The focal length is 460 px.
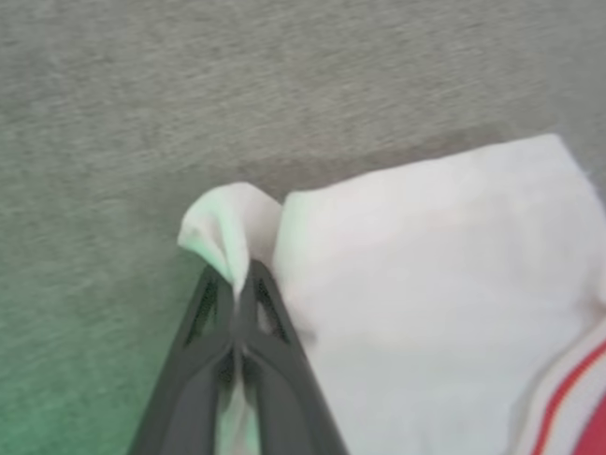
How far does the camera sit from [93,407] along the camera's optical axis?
0.359 ft

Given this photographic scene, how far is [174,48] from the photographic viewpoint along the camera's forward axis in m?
0.130

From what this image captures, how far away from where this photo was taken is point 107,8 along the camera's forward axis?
0.409ft

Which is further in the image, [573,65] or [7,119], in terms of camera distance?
[573,65]

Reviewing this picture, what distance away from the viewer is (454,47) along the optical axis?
0.553 ft

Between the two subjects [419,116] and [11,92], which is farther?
[419,116]

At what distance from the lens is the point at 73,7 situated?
12.1cm

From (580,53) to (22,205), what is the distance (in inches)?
8.32

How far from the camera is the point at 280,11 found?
0.475 ft

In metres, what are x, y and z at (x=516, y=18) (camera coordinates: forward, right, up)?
(0.184, 0.084, 0.082)

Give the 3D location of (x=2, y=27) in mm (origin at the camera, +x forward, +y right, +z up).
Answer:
(113, -82, 55)

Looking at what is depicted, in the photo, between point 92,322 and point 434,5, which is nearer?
point 92,322

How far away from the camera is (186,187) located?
0.124 metres

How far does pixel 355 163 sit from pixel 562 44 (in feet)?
0.370

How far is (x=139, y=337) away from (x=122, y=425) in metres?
0.021

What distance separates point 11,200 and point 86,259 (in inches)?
0.95

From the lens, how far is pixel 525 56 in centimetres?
18.1
